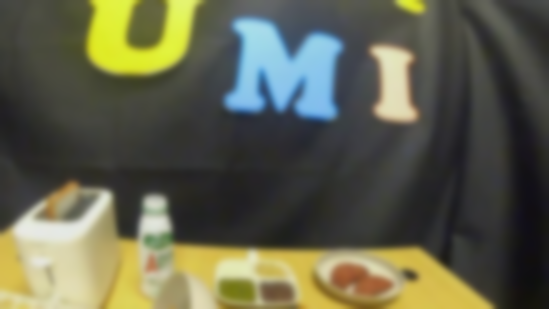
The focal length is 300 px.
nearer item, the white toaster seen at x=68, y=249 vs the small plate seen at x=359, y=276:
The white toaster
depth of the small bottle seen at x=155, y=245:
38.1cm
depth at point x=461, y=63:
99.6cm
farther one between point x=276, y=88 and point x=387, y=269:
Point x=276, y=88
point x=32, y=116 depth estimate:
58.2cm
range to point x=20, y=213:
57.2cm
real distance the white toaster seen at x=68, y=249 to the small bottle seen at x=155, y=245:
12.8cm
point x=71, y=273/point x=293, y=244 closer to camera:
Point x=71, y=273
